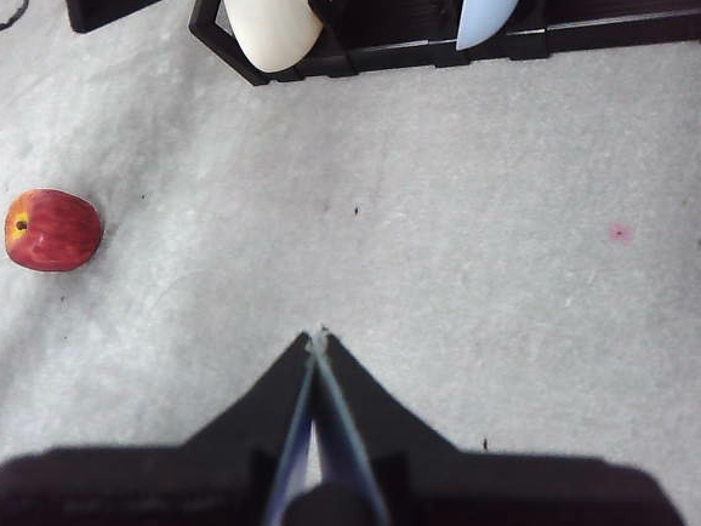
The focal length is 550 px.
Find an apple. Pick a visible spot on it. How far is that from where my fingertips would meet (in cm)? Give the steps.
Where the fingertips would meet: at (322, 343), depth: about 13.4 cm
Apple: at (52, 227), depth: about 45.4 cm
Ahead = object depth - fingertip depth = 45.4 - 13.4 = 32.0 cm
Right of the fingertips: about -22.3 cm
Down from the fingertips: about -3.5 cm
Distance = sqrt(ahead^2 + right^2 + down^2) = sqrt(32.0^2 + (-22.3)^2 + (-3.5)^2) = 39.2 cm
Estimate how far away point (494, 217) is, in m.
0.33
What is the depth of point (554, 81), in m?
0.33
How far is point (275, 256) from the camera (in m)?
0.40
